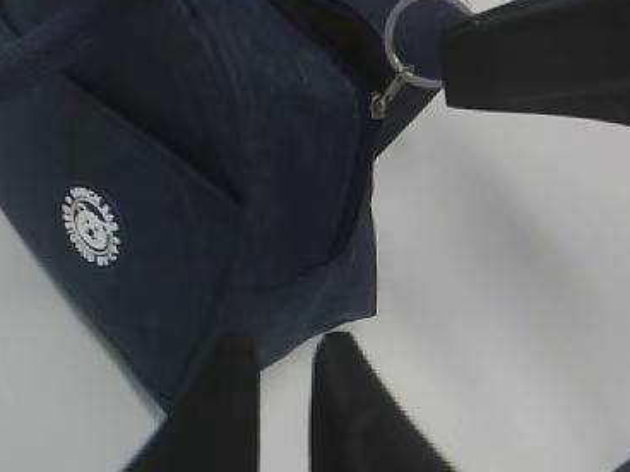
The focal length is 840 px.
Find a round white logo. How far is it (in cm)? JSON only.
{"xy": [89, 218], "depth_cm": 34.1}
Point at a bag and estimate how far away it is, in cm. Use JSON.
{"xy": [173, 98], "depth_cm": 28.1}
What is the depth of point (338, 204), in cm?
29.9
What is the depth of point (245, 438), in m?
0.091
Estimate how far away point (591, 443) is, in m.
0.435
